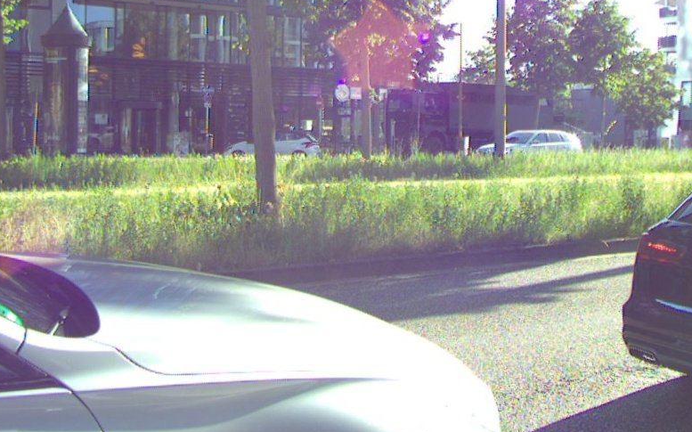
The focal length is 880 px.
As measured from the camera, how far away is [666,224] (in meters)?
4.98

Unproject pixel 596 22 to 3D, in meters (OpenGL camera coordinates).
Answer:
(8.08, 6.11, -29.16)

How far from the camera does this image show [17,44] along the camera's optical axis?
4209cm

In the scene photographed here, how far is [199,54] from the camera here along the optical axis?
5387 centimetres

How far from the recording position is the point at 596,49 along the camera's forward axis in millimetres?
29376

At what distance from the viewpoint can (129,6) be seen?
166ft

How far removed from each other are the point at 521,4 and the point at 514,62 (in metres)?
2.75

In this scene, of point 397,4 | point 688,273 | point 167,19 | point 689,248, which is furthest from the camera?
point 167,19

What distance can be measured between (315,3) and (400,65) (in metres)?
17.3

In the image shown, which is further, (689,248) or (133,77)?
(133,77)

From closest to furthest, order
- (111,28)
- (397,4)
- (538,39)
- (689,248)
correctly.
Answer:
1. (689,248)
2. (397,4)
3. (538,39)
4. (111,28)

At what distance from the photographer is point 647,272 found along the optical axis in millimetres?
4907

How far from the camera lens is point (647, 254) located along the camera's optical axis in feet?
16.0

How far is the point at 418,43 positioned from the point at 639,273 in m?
33.8

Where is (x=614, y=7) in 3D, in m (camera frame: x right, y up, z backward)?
(8.81, 6.68, -29.62)

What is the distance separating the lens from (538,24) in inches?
1684

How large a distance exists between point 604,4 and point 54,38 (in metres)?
18.0

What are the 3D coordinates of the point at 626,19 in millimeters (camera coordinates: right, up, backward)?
(9138, 6258, -29477)

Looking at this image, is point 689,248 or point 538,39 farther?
point 538,39

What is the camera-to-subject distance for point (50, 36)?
27.7 metres

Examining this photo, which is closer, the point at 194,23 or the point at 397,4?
the point at 397,4

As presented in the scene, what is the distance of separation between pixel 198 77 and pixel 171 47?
2.63m

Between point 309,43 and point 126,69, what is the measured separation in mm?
19858
